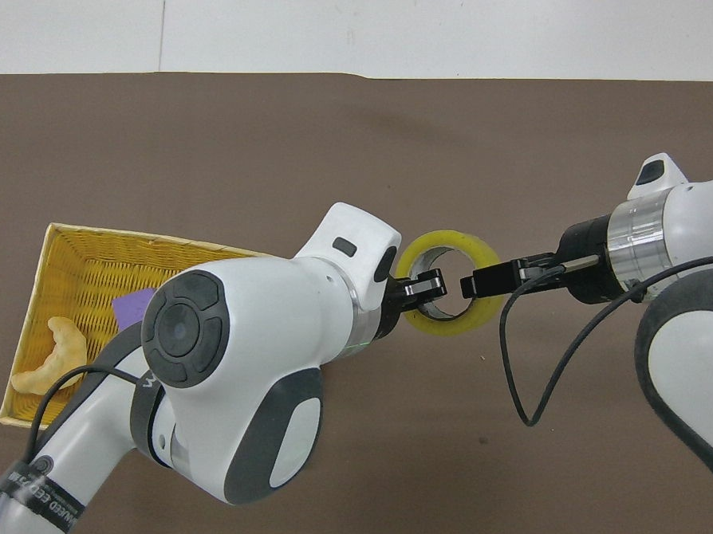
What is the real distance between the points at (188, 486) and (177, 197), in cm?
45.6
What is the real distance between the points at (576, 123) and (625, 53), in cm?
15.5
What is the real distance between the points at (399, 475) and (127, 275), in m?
0.529
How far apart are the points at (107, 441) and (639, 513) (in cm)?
76.6
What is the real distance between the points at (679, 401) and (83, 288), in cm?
84.7
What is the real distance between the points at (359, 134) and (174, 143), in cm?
30.8
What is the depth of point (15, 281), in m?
0.869
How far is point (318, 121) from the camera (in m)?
0.923
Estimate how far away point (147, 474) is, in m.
0.824
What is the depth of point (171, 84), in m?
0.925
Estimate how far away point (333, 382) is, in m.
0.860
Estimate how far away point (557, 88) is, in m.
0.929
